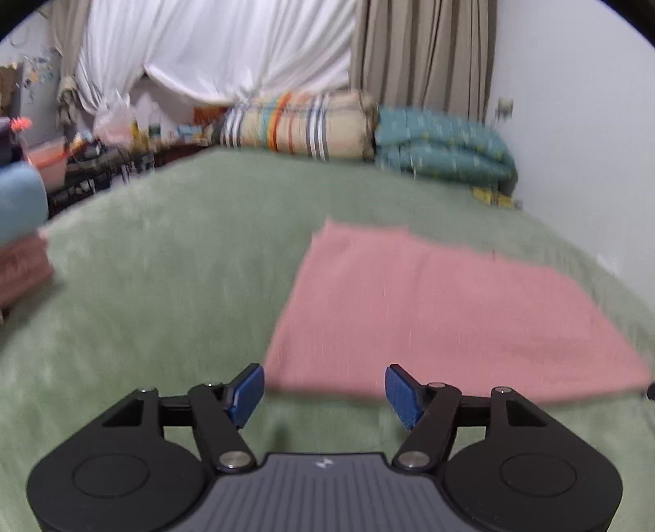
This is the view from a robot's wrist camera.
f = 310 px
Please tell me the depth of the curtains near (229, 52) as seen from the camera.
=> Approximately 132.4 cm
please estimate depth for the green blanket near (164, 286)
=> Approximately 28.3 cm
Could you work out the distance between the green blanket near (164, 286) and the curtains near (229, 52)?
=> Approximately 185.4 cm
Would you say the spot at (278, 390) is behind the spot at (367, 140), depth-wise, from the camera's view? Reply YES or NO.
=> NO
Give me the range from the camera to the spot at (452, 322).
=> Approximately 26.8 cm
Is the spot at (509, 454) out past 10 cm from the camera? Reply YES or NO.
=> NO
